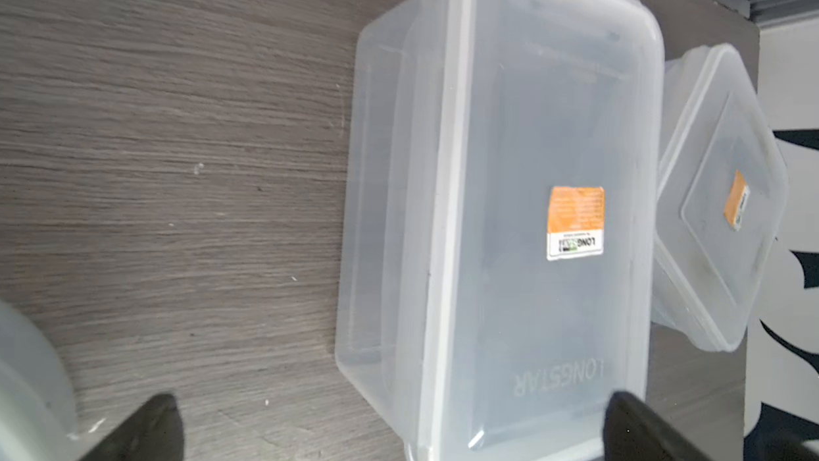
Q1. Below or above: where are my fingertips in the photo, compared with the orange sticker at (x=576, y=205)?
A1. Below.

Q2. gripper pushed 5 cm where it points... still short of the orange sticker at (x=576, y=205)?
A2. Yes.

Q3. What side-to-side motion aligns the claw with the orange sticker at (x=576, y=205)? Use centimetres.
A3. 8.8 to the right

